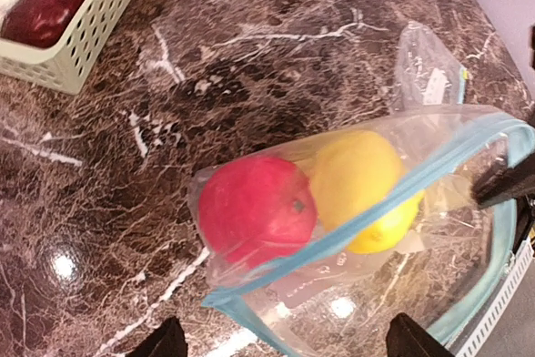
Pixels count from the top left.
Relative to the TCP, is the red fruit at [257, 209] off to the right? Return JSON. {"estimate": false}
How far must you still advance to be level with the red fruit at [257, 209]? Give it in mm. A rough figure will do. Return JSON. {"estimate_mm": 87}
